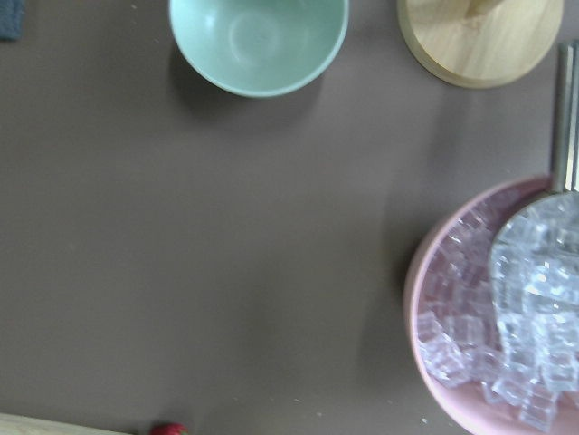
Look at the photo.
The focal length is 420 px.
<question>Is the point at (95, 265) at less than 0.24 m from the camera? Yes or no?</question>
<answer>No.</answer>
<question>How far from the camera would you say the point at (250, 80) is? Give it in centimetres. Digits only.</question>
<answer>35.8</answer>
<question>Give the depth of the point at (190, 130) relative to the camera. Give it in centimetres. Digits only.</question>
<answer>37.4</answer>
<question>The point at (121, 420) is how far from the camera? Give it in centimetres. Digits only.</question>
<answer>37.5</answer>
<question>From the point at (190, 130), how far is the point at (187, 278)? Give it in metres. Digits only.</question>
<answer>0.133</answer>
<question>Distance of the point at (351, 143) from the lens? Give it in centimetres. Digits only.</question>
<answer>38.1</answer>
